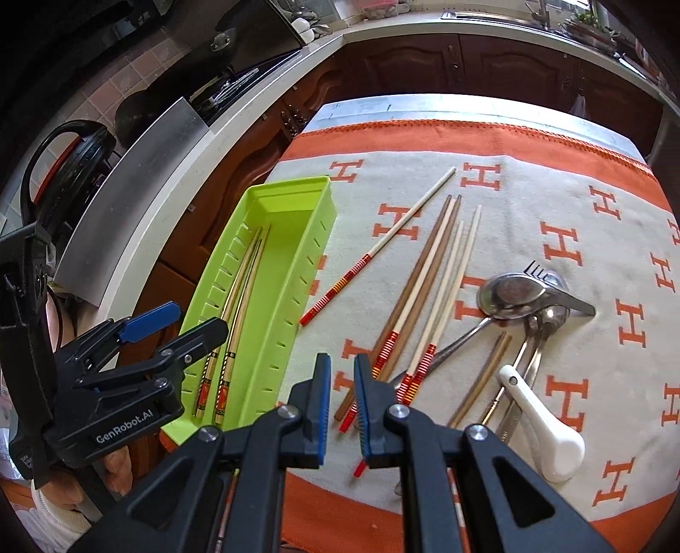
Is the spot at pixel (429, 424) nearer to the camera than the loose chopsticks seen at (429, 277), or the other way round?
=> The closer one is the spot at pixel (429, 424).
Which one is more in the foreground, the spot at pixel (548, 251) or the spot at pixel (163, 169)?
=> The spot at pixel (548, 251) is the nearer one.
Determine whether the spot at pixel (342, 245) or the spot at pixel (516, 438) is closer to the camera.
=> The nearer one is the spot at pixel (516, 438).
I want to know how far the spot at pixel (165, 420) is from the camera.
=> About 0.093 meters from the camera.
